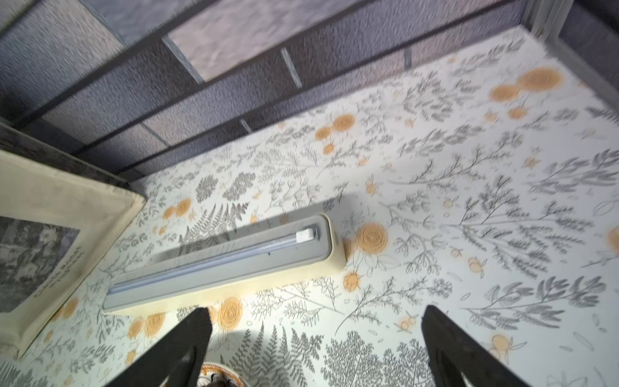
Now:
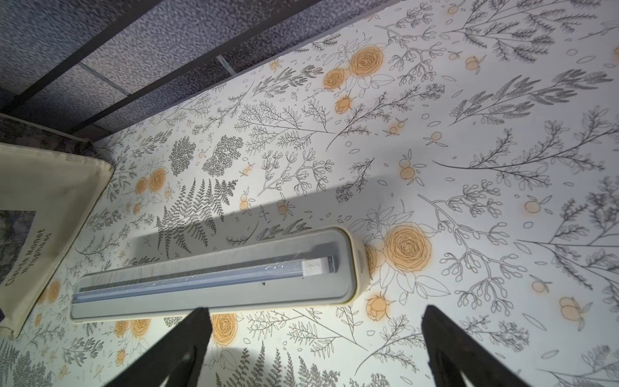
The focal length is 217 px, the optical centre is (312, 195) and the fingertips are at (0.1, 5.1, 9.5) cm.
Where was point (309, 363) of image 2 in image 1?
[300, 332]
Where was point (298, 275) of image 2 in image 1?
[293, 244]
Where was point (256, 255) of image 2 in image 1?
[265, 237]
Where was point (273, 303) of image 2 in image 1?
[275, 268]
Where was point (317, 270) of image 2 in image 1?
[306, 237]
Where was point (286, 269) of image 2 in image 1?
[285, 242]
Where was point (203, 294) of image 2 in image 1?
[223, 270]
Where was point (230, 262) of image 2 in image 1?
[245, 245]
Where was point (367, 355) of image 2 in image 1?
[343, 318]
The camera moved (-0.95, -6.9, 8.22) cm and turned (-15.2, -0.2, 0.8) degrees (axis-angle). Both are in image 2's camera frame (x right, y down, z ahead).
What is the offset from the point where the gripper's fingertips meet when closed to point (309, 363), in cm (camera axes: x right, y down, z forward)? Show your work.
Same point in image 1: (300, 332)
Lens distortion: small
Corrected for the turn = (300, 332) rotated by (15.2, 0.2, -0.8) degrees = (303, 262)
Disparity in y = 262 - 363 = -101 px
Pixels from centre = 262 - 195 = 67 px
Depth = (focal length * move down - pixels from centre * move ahead) / disparity = (217 * (-6.9) - 67 * 8.22) / (-101) = (-1497.3 - 550.74) / (-101) = -2048.04 / (-101) = 20.3 cm
Right of the camera ≈ -0.3 cm
Down from the camera ≈ 14.7 cm
Offset = (right, down, depth) - fingertips = (-0.3, 14.7, 20.3) - (0.1, 5.1, 9.5) = (-0.4, 9.6, 10.8) cm
Between the fingers? no
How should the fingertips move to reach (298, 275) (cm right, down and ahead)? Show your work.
Same point in image 1: (293, 244)
Lens distortion: small
Corrected for the turn = (293, 244) rotated by (15.2, 0.2, -0.8) degrees = (294, 186)
Disparity in y = 186 - 275 = -89 px
Pixels from centre = 186 - 195 = -9 px
Depth = (focal length * move down - pixels from centre * move ahead) / disparity = (217 * (-6.9) - (-9) * 8.22) / (-89) = (-1497.3 - (-73.98)) / (-89) = -1423.32 / (-89) = 16.0 cm
Right of the camera ≈ -1.1 cm
Down from the camera ≈ 5.6 cm
Offset = (right, down, depth) - fingertips = (-1.1, 5.6, 16.0) - (0.1, 5.1, 9.5) = (-1.2, 0.5, 6.5) cm
Between the fingers? no
